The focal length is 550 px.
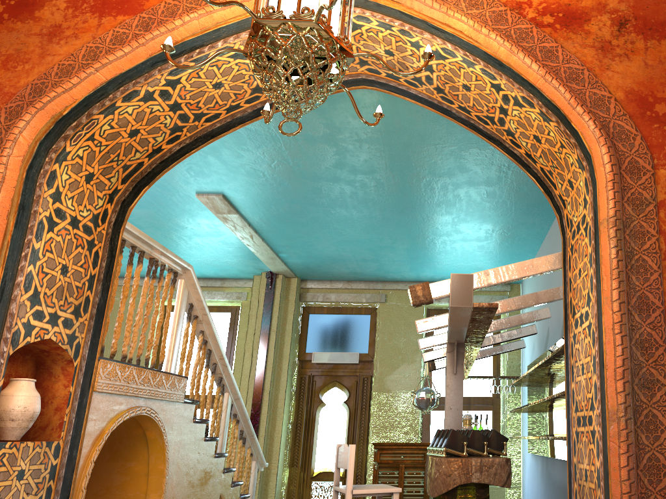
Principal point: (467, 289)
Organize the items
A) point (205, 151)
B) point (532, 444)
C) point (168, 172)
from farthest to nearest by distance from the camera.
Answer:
point (532, 444) → point (168, 172) → point (205, 151)

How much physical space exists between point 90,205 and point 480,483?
3634 millimetres

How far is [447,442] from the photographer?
440cm

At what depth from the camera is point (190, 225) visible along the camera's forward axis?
8.32m

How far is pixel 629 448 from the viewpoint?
301 cm

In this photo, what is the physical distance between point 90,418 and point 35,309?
1.03m

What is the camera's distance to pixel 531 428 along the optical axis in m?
9.20

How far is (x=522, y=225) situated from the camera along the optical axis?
823 centimetres

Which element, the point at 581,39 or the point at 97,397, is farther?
the point at 97,397

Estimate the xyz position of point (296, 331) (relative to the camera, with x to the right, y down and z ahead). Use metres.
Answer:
(-3.36, 0.83, 11.03)

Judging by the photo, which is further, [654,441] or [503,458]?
[503,458]

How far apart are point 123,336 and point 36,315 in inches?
327

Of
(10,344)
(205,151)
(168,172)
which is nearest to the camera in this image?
(10,344)

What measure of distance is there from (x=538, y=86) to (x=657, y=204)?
1111 mm

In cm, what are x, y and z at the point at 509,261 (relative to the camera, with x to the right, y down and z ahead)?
(76, -50, 995)

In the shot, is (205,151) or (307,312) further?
(307,312)

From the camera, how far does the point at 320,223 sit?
8.20 m

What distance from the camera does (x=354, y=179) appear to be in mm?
6798

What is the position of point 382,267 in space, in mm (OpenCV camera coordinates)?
(-1571, -407, 10334)

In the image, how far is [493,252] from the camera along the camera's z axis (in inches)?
373

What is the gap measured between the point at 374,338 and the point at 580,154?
803 centimetres

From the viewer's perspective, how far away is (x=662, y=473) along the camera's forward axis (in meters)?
3.05

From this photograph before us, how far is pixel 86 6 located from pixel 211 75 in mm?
823
